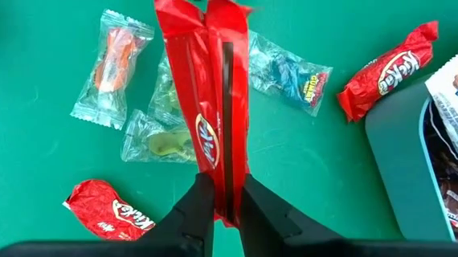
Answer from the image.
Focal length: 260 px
closer one? the long red candy wrapper / the red bar
Answer: the long red candy wrapper
